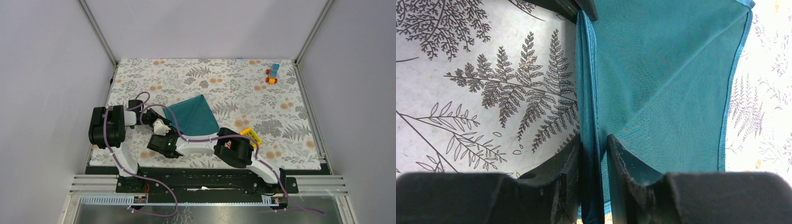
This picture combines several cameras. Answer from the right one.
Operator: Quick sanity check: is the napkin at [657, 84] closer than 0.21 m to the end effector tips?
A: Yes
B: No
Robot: A
